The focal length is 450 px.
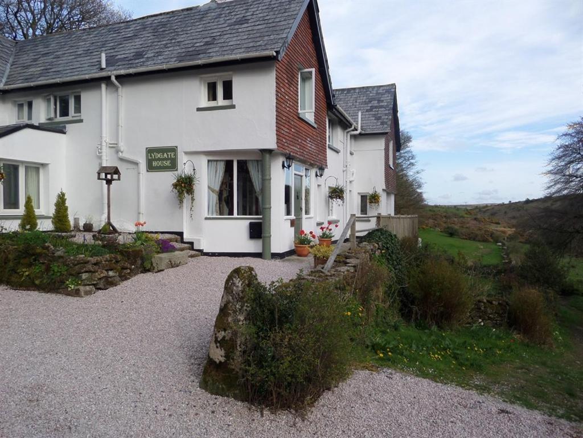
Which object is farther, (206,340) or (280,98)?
(280,98)

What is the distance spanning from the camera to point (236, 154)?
11.9 metres

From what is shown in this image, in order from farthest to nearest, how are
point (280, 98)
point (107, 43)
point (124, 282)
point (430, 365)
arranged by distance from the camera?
1. point (107, 43)
2. point (280, 98)
3. point (124, 282)
4. point (430, 365)

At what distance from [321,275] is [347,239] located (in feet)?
35.2

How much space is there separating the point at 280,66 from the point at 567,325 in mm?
11743

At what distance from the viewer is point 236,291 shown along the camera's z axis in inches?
177

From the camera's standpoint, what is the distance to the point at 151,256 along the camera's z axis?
30.7 feet

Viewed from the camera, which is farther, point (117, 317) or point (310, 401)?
point (117, 317)

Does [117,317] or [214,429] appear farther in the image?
[117,317]

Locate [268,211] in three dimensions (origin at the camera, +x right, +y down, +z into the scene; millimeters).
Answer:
(-594, -198, 11547)

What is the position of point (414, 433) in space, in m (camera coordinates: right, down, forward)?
(1.12, 1.96, 4.09)

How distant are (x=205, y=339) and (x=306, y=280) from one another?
1.56m

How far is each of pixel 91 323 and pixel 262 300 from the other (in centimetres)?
308

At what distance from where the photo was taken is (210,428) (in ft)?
12.6

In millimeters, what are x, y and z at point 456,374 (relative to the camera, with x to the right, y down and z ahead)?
(2421, 2287, 6590)

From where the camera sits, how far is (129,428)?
147 inches

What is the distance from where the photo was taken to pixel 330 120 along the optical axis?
711 inches

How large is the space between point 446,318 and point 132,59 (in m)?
10.8

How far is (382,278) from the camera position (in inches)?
355

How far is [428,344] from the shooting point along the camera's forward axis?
7.90 meters

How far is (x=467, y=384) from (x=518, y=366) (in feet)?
9.45

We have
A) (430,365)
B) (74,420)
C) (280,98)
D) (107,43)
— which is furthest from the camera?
(107,43)

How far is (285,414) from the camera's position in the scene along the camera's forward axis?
4.17 meters
